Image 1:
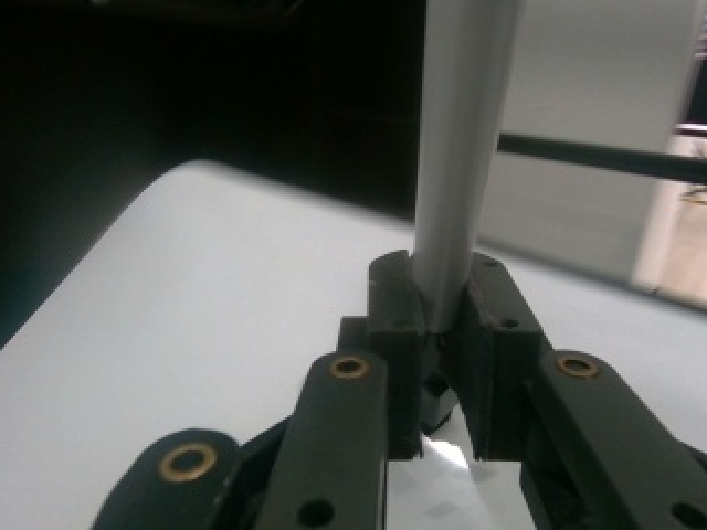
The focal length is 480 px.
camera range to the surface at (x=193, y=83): 1.1 m
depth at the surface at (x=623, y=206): 1.4 m
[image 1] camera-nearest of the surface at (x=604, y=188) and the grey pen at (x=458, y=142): the grey pen at (x=458, y=142)
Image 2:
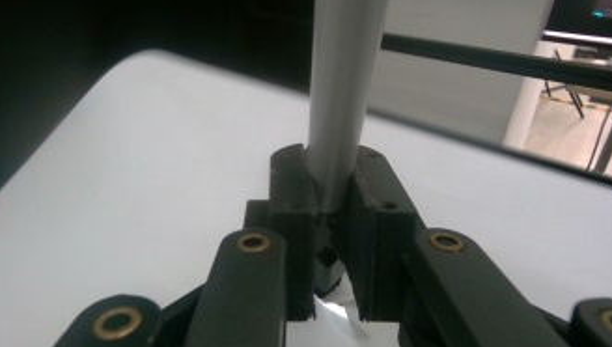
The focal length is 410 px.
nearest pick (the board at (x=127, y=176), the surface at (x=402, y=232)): the surface at (x=402, y=232)
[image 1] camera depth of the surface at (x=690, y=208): 3.1 m
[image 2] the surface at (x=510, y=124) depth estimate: 1.4 m
